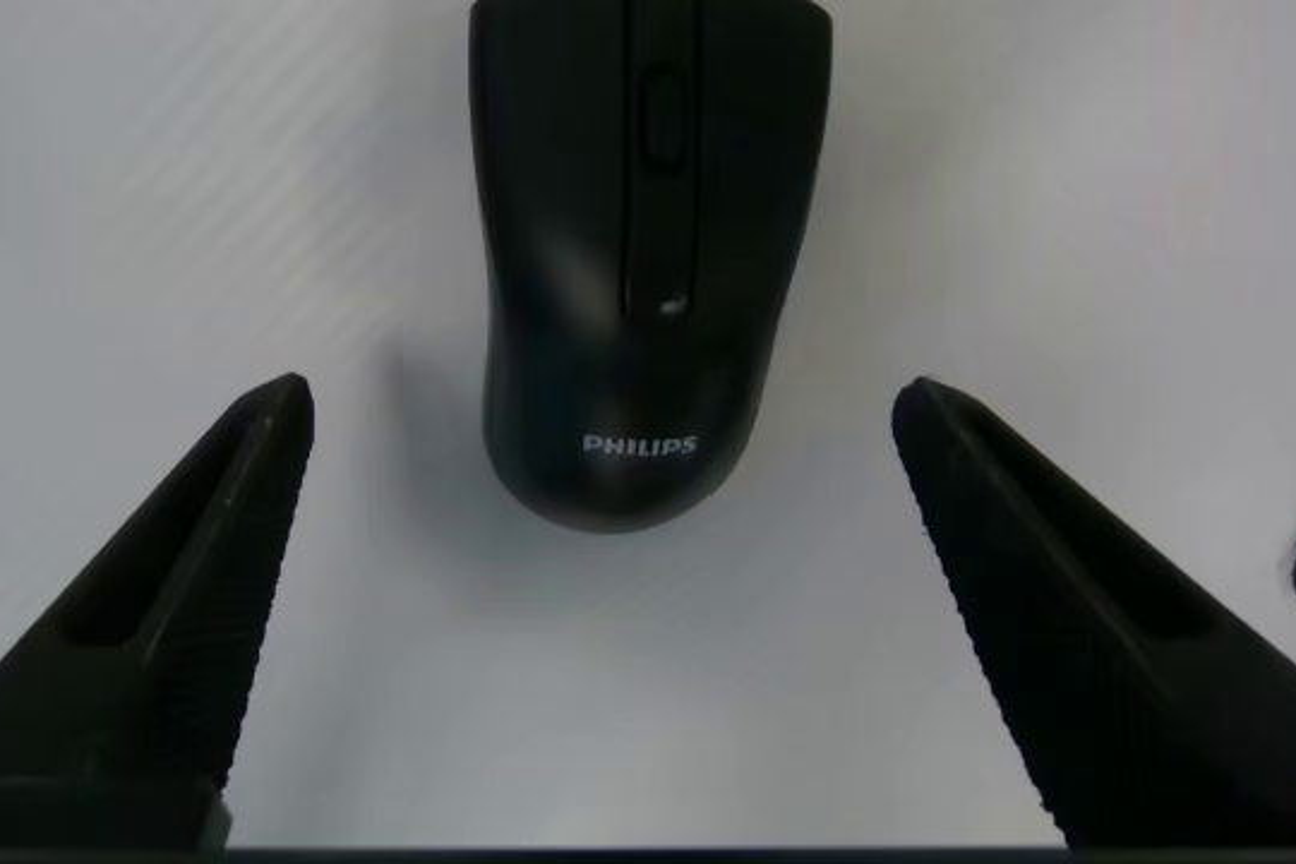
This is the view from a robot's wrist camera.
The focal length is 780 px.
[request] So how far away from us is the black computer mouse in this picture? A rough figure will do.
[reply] Around 123 millimeters
